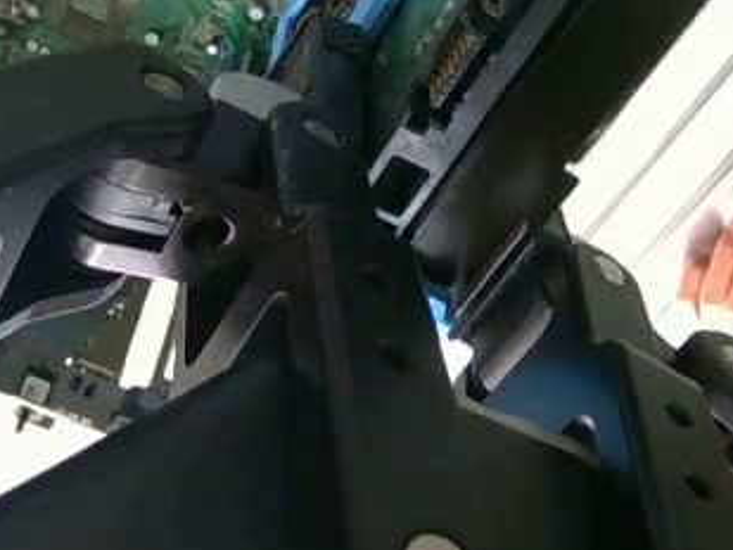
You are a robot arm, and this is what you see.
how far away is pixel <62, 271> from pixel <269, 176>
Report lengths in cm. Tell me briefly.

Measured point to point, pixel <269, 176> and pixel <62, 271> are 2.6 cm apart.

Tell me the distance between pixel <703, 544> and pixel <632, 368>. Report lengths in cm. Tell me briefly.

As the crow flies, pixel <703, 544> to pixel <632, 368> is 2.4 cm.

Work out how far pixel <214, 335> is from the camera's viewpoint. Report lengths in cm. Tell me briefly.

Pixel <214, 335> sits 10.6 cm from the camera.

So is pixel <62, 271> further from the camera than 5 cm, would you say?

yes

If you measured from the camera, would pixel <51, 129> or pixel <269, 176> be closer? Tell me briefly.

Out of pixel <51, 129> and pixel <269, 176>, closest to the camera is pixel <51, 129>.

Distance from pixel <214, 335> to pixel <684, 65> (cm)? Tell me briefly.

Taking depth into account, pixel <684, 65> and pixel <214, 335> are 45.8 cm apart.

Is pixel <632, 368> more in the foreground than pixel <703, 544>?

no

